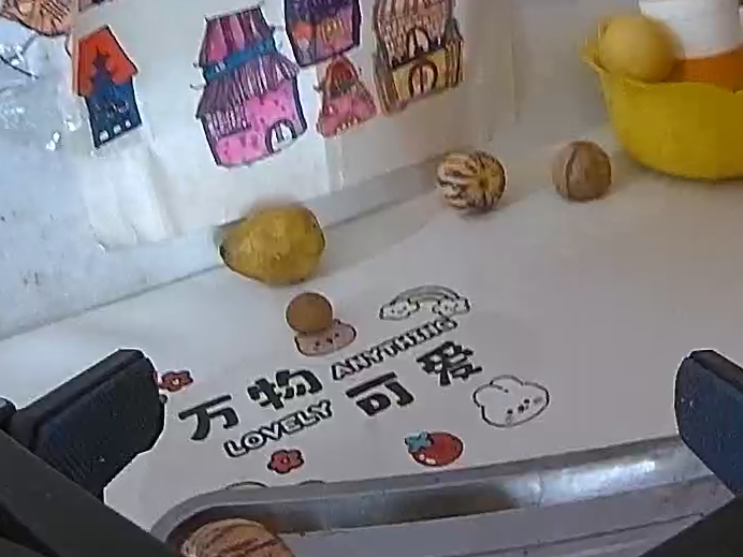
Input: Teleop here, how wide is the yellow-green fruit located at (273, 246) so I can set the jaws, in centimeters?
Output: Probably around 7.4 cm.
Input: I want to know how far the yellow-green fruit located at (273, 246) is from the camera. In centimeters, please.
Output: The depth is 54.5 cm.
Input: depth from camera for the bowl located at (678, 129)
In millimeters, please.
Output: Approximately 594 mm.
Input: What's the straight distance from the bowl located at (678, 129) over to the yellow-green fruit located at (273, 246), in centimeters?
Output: About 31.3 cm.
